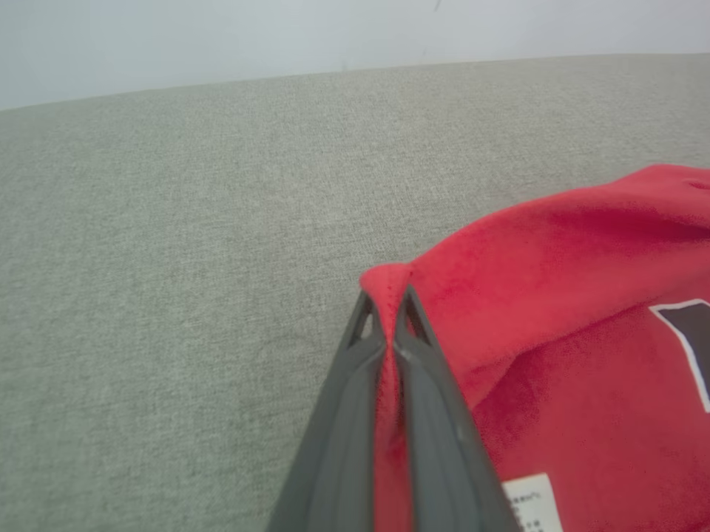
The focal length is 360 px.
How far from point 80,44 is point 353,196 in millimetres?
420

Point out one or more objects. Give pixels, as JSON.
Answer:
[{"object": "garment", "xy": [567, 244]}]

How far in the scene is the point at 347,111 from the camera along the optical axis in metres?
0.246

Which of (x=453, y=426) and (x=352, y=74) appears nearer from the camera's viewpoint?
(x=453, y=426)

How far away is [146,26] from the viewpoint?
0.402 metres

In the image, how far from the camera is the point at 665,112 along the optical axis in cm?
24.9

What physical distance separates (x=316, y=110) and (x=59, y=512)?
24.0 cm

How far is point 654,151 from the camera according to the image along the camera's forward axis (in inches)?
8.54

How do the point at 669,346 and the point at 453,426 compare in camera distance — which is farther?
the point at 669,346

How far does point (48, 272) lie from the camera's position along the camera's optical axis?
16.3 cm

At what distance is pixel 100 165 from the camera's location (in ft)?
0.696

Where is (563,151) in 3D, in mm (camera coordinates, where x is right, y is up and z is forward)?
(129, 71, 214)

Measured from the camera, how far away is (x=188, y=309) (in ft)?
0.484

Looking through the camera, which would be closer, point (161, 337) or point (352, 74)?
point (161, 337)

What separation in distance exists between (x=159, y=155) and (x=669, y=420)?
0.894ft

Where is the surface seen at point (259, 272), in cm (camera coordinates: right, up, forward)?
(-4.1, -0.3, 15.8)

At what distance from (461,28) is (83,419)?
1.803 ft

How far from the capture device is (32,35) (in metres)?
0.385
